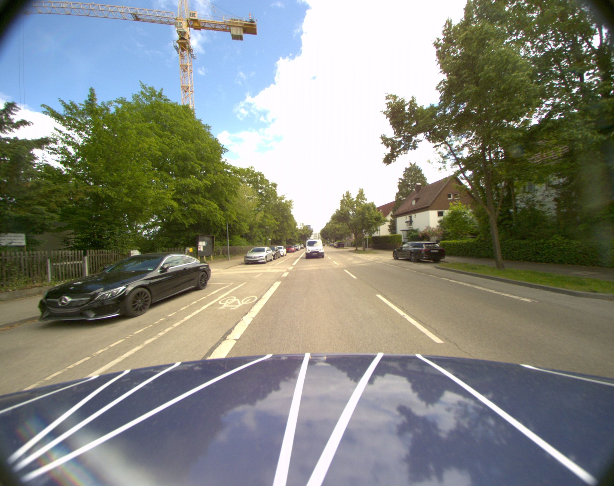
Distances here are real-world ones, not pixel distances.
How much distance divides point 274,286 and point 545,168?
13.2 metres

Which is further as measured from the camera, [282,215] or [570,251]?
[282,215]

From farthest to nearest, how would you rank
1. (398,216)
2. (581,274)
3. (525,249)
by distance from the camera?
(398,216), (525,249), (581,274)

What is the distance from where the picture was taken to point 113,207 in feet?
30.2

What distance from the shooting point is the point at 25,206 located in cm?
686

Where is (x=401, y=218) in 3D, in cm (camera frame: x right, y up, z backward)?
(1729, 493, -3983)

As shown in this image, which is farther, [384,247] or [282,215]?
[282,215]

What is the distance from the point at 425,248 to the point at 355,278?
7501 millimetres

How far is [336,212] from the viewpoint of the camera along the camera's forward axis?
35.4m

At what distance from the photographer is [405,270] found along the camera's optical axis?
11.8m

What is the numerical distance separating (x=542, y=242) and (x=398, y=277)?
7.95 metres

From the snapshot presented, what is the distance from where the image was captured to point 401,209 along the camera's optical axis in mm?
40349

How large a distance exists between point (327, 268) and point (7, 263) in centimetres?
1270

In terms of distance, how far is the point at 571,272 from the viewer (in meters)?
8.78

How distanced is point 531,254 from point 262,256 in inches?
670

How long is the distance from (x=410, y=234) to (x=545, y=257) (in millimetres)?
22712

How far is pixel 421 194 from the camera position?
37.4m

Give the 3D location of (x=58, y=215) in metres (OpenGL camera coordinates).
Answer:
(-8.46, 1.01, -7.30)

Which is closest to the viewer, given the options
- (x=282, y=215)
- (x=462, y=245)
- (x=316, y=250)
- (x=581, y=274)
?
(x=581, y=274)

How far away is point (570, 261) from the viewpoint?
981 centimetres

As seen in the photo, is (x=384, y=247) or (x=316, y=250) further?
(x=384, y=247)

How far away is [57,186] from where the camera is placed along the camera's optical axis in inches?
318

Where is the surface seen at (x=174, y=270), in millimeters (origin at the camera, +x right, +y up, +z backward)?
(-4114, -761, -6621)
